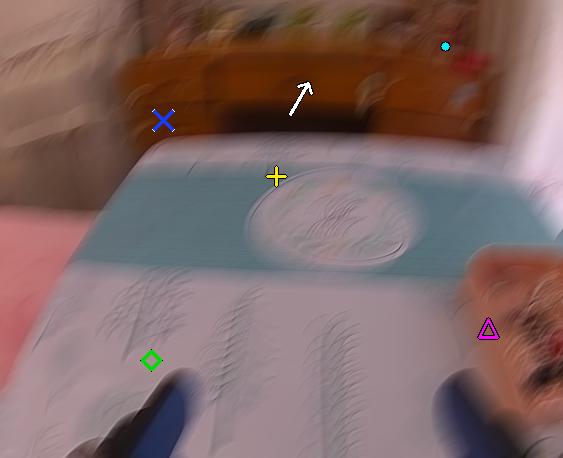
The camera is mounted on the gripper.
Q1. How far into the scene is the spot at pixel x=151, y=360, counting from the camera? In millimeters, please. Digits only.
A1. 301

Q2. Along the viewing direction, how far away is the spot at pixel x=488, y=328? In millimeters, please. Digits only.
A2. 275

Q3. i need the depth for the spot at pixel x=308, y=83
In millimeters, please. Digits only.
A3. 1036

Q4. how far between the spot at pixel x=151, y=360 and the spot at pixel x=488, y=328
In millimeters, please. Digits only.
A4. 302

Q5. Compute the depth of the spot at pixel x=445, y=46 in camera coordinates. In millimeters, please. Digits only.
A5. 1050

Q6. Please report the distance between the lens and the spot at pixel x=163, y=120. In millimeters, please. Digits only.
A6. 1192

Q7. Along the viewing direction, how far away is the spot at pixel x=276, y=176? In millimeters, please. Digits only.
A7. 539

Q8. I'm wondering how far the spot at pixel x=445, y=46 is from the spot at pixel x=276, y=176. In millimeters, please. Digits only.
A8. 927

